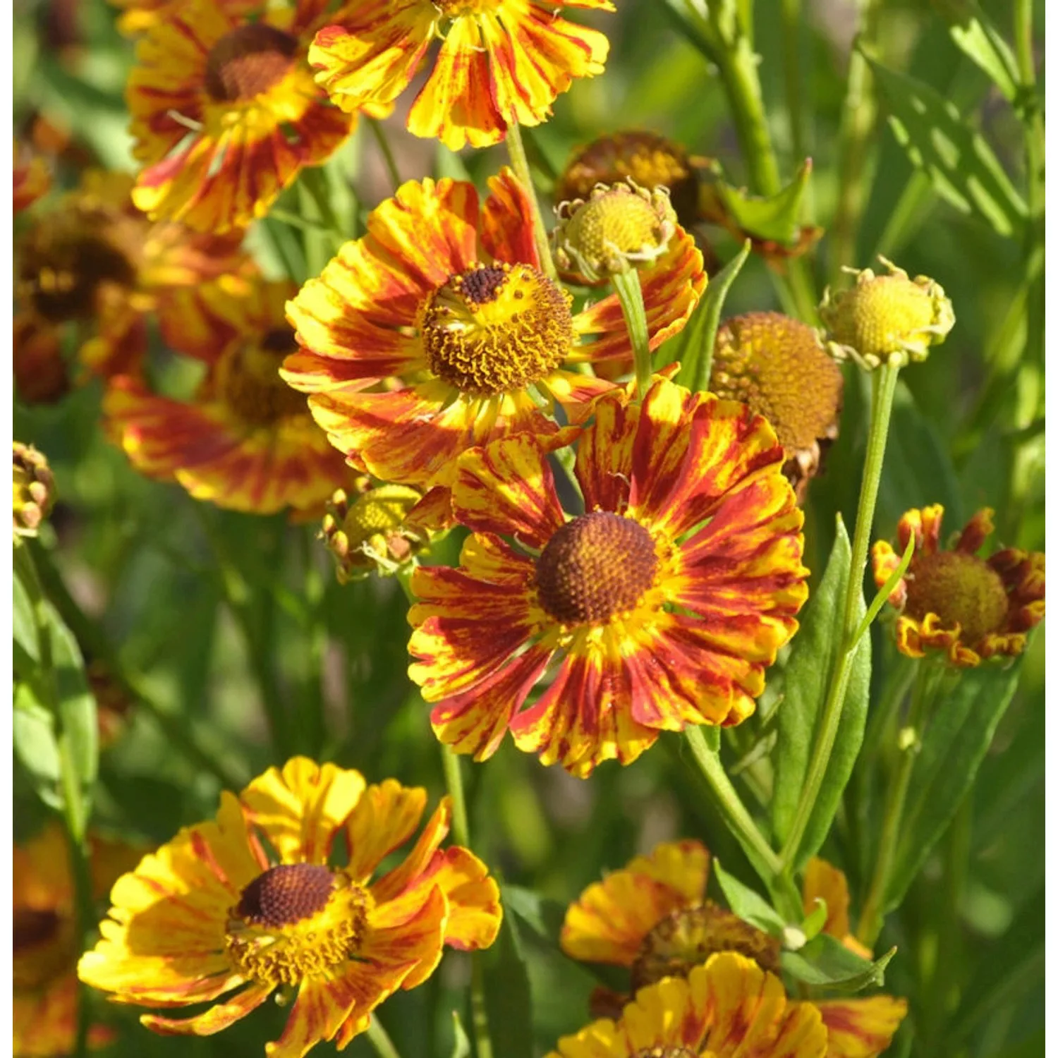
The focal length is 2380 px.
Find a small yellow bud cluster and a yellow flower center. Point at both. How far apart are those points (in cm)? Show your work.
Small yellow bud cluster: at (886, 317), depth ≈ 28.1 cm
Yellow flower center: at (496, 329), depth ≈ 29.5 cm
Gap in the image plane ≈ 4.6 cm
Depth gap = 29.5 − 28.1 = 1.4 cm
Distance = √(gap in the image plane² + depth gap²) = √(4.6² + 1.4²) = 4.8 cm
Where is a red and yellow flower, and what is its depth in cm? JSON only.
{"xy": [457, 332], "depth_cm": 30.1}
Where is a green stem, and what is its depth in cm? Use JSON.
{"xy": [848, 613], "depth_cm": 27.5}
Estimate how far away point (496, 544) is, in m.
0.285
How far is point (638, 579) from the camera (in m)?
0.279
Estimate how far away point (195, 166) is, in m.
0.352
